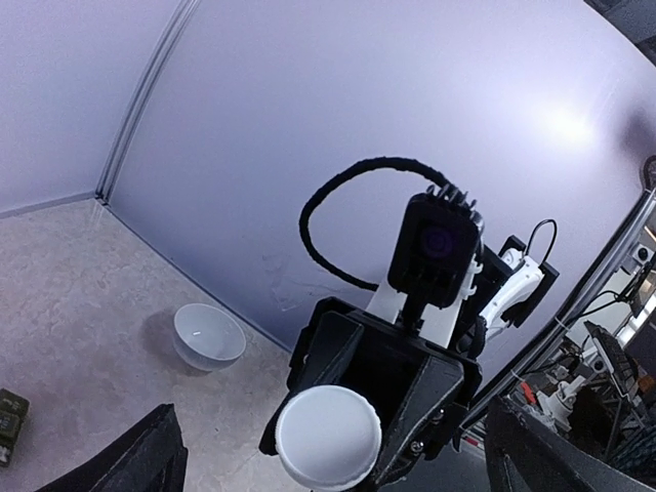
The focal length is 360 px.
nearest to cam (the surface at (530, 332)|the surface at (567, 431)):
The surface at (530, 332).
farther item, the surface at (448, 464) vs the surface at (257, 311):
The surface at (257, 311).
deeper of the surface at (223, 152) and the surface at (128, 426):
The surface at (223, 152).
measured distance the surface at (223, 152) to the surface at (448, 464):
80 cm.
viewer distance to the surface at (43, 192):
60 cm.
